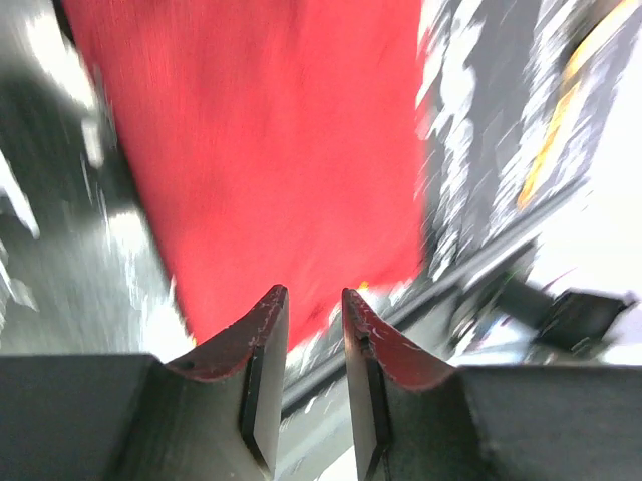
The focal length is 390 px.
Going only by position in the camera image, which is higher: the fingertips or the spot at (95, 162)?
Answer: In the camera image, the spot at (95, 162) appears higher than the fingertips.
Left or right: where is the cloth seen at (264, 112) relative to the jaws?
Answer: My answer: left.
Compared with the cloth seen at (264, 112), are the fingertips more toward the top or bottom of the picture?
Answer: The fingertips are closer to the bottom edge than the cloth seen at (264, 112).
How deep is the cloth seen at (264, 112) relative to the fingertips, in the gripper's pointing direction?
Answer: 3.0 in along the approach axis.
